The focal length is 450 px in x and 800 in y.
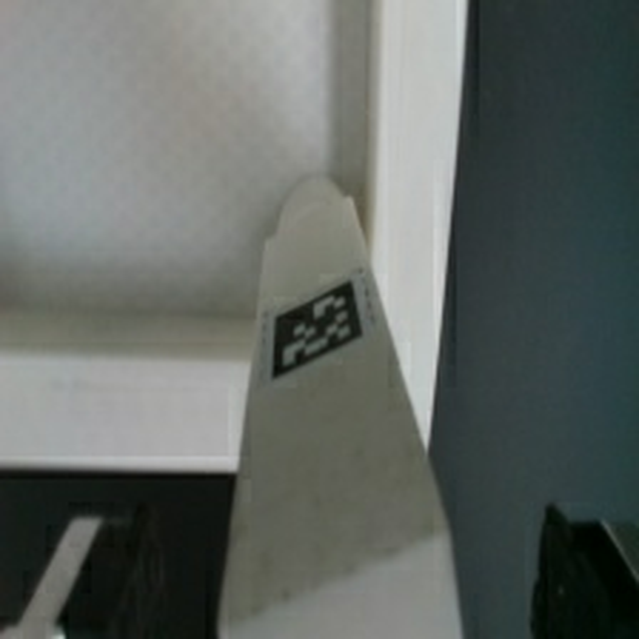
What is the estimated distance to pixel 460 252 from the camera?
0.636 feet

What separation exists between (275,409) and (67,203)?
132 mm

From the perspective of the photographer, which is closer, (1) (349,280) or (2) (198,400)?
(1) (349,280)

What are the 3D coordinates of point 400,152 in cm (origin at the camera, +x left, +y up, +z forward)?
(-2.6, 3.1, 15.5)

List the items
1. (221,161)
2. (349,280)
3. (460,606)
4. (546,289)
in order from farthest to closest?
(460,606) → (546,289) → (221,161) → (349,280)

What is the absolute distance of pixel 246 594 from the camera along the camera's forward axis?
0.203ft

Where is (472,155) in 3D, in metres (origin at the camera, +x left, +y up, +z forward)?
(-0.061, 0.037, 0.185)

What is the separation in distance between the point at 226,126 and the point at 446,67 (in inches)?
3.24

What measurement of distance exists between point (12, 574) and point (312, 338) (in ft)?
0.641

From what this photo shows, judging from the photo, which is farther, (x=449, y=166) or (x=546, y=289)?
(x=546, y=289)

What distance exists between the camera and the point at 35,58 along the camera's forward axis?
165 mm

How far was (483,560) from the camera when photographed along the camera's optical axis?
23.0 centimetres

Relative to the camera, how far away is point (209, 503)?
0.698ft

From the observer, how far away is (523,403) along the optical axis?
21.2cm

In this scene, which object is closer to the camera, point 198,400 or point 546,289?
point 198,400

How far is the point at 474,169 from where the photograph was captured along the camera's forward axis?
18.7 cm

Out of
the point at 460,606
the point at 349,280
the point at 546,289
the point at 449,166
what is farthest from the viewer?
the point at 460,606

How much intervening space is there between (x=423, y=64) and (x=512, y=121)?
0.055 meters

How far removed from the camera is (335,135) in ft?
0.583

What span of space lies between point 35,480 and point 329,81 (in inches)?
6.49

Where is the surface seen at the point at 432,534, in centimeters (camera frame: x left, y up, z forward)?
(-1.4, -1.6, 5.9)

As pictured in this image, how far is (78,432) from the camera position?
0.169m
